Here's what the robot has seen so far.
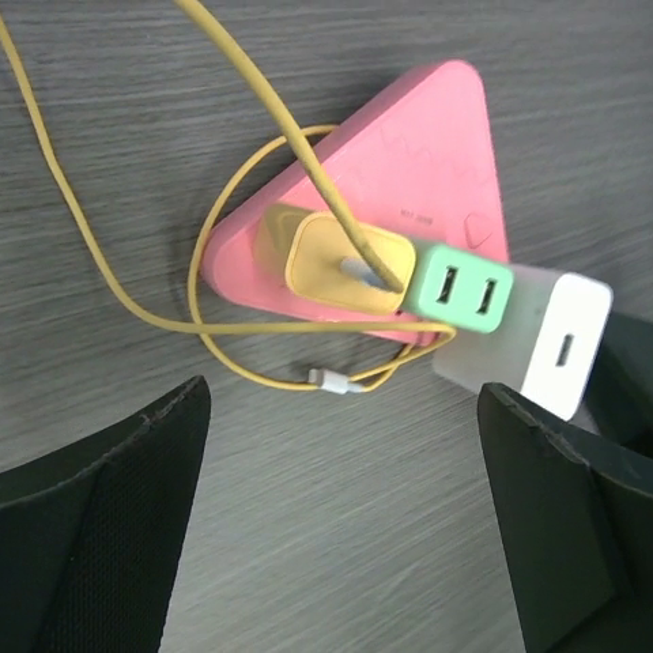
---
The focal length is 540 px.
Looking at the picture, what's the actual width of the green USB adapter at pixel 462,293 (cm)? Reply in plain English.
Something like 2.4 centimetres.

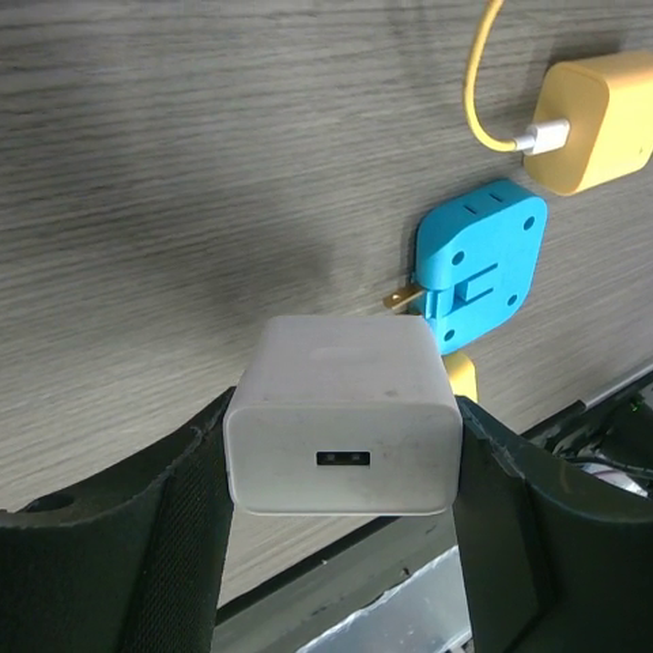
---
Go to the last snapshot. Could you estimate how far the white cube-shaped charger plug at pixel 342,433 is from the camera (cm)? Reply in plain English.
I'd estimate 11.0 centimetres.

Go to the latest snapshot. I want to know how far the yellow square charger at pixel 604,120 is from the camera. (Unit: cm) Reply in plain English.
Roughly 17.3 centimetres from the viewpoint.

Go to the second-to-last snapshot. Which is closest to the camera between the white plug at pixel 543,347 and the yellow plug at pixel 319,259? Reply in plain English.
The closer one is the yellow plug.

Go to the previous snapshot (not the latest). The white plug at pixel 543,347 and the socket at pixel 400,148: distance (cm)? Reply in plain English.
About 9.2 centimetres.

